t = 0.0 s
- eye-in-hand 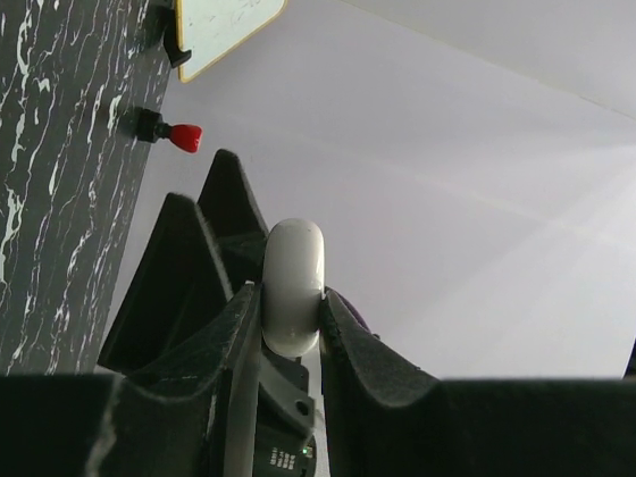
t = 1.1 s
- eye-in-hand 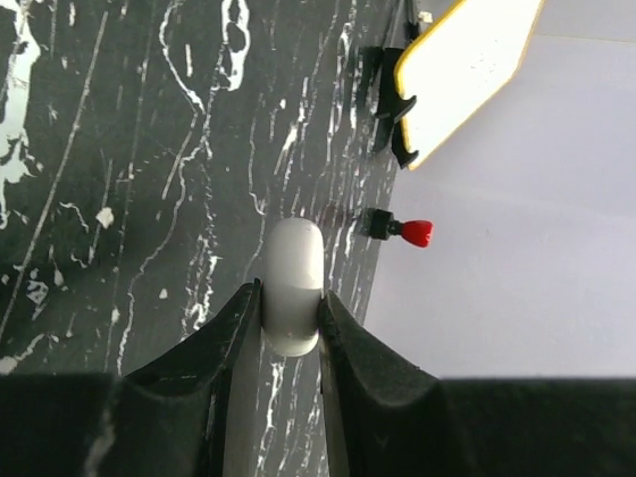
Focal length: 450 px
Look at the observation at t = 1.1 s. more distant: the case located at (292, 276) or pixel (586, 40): pixel (586, 40)
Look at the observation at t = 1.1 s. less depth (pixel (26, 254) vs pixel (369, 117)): pixel (26, 254)
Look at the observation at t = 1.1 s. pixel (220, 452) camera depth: 2.9 inches
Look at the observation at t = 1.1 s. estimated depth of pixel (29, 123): 4.1 inches
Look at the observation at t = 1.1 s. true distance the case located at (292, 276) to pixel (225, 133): 3.4 inches
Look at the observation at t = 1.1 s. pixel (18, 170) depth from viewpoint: 4.1 inches
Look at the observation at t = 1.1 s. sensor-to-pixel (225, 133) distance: 7.6 inches
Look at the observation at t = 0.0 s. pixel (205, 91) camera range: 27.5 inches
